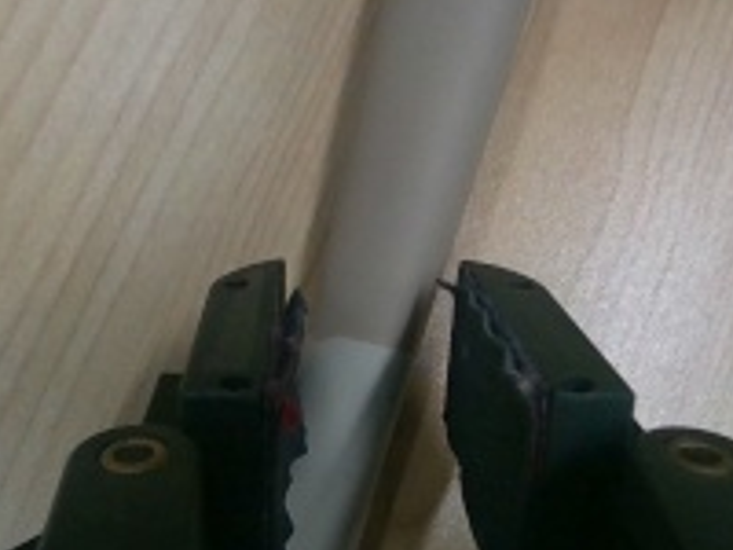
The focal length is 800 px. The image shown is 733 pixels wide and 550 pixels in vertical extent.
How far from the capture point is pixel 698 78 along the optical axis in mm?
135

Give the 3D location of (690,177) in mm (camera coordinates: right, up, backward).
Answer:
(50, 15, -130)

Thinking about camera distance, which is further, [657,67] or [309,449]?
[657,67]

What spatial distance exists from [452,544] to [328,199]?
0.178 ft

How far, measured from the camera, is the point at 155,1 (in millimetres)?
131

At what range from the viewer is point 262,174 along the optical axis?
125 millimetres

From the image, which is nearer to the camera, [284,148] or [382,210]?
[382,210]

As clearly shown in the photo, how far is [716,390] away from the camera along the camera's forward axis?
0.121 meters

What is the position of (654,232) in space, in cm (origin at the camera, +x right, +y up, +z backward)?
(4.4, 0.6, -12.7)

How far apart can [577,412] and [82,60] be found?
0.321ft

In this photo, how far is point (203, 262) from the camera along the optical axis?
0.120 meters

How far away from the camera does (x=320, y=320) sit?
9.4 cm

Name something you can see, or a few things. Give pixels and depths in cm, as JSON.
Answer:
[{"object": "handle", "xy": [437, 86], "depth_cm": 10.2}]

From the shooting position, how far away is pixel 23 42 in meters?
0.127

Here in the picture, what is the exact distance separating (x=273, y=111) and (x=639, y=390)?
70mm

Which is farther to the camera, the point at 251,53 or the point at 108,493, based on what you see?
the point at 251,53

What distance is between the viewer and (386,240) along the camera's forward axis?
9.5 cm

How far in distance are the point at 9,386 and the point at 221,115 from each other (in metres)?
0.053
